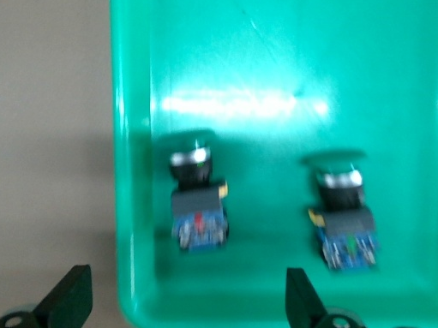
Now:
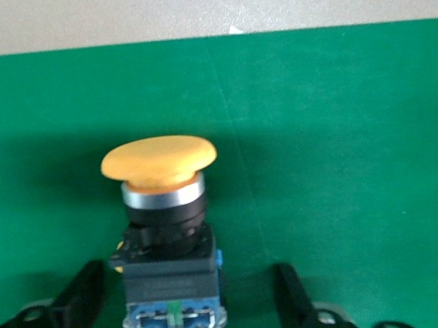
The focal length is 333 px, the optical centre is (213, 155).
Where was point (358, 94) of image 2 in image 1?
out of view
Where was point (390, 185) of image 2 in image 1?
out of view
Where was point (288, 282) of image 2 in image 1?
on the gripper
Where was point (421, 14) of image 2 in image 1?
out of view
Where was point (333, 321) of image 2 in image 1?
on the gripper
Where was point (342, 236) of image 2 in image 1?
out of view
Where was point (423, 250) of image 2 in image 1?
out of view
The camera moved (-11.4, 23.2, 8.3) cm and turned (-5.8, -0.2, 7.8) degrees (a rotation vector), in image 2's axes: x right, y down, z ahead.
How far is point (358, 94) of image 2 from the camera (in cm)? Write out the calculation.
Same point in image 1: out of view, so can't triangulate
Depth ≈ 12.8 cm
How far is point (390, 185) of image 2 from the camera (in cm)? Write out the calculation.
Same point in image 1: out of view, so can't triangulate
Depth ≈ 13.4 cm
